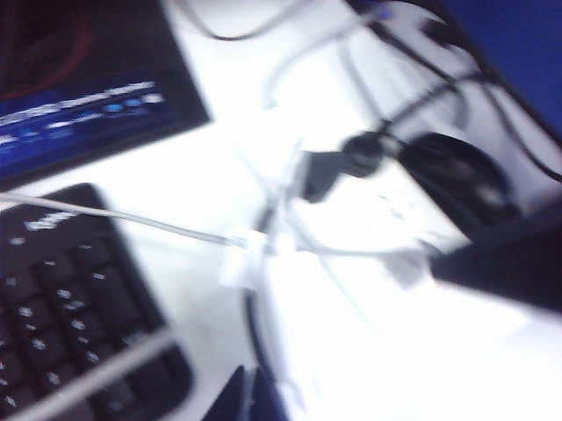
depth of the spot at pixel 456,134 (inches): 14.7
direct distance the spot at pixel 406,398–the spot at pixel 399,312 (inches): 2.2
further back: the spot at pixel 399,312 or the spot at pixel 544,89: spot at pixel 544,89
